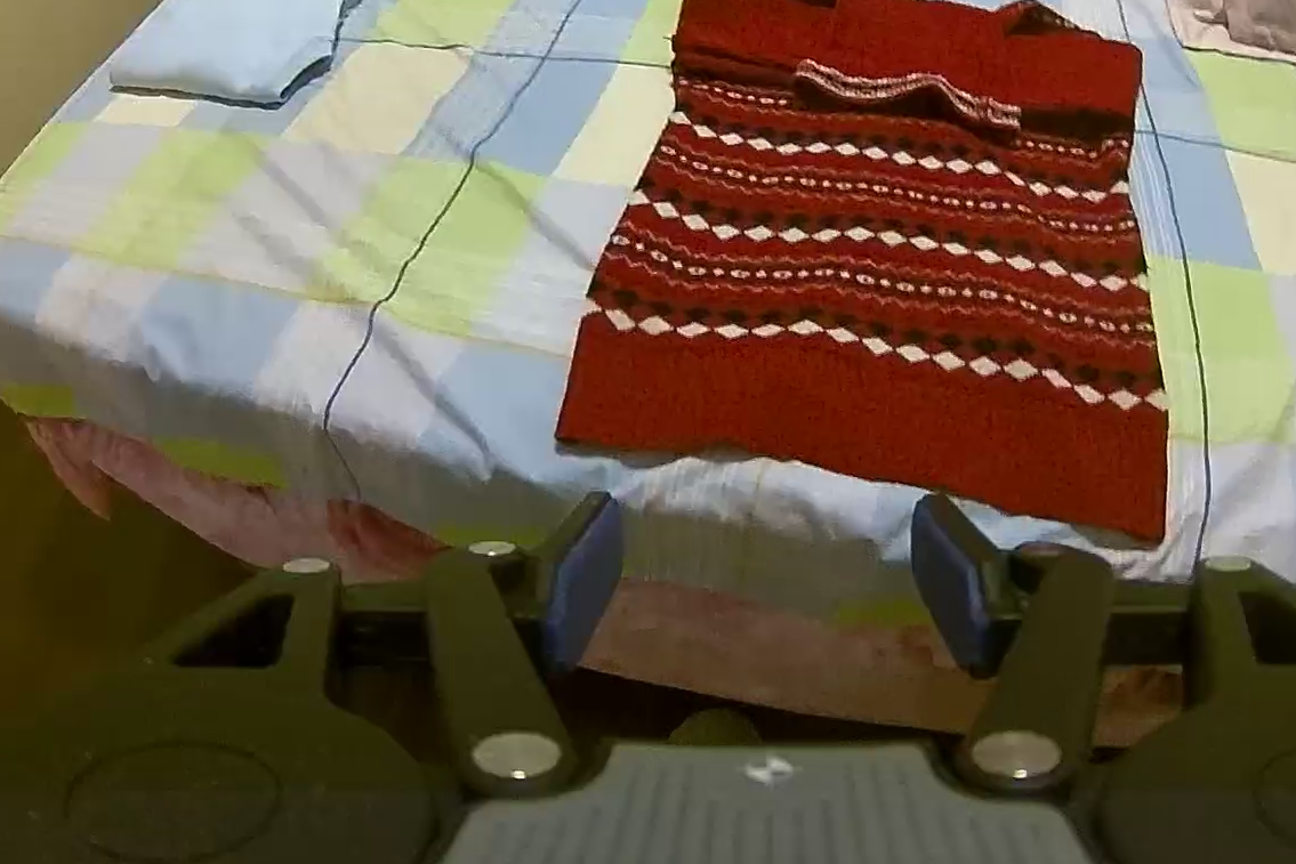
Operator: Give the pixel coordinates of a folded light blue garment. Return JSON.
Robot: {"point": [238, 34]}
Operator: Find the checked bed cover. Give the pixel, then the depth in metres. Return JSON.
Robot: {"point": [329, 217], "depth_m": 0.617}
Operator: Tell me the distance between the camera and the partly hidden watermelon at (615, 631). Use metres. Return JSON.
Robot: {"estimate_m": null}
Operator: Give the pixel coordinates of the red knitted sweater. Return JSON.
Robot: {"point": [877, 263]}
